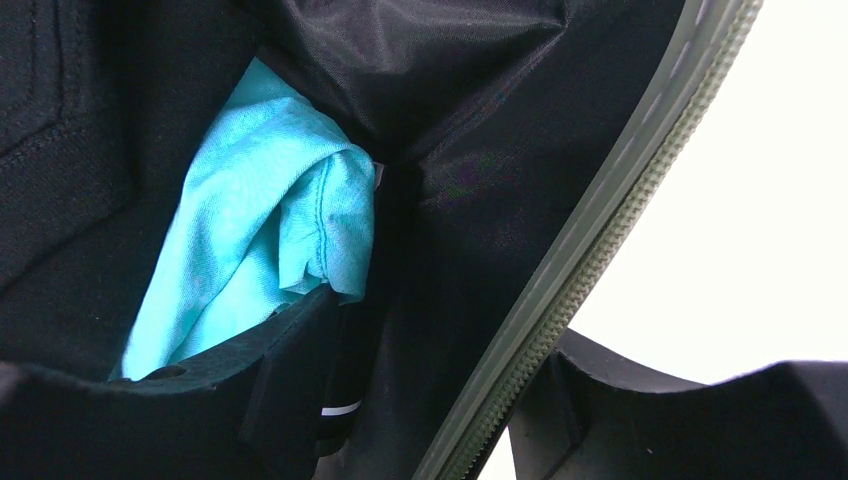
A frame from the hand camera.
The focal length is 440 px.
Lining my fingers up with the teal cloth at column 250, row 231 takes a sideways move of 48 mm left.
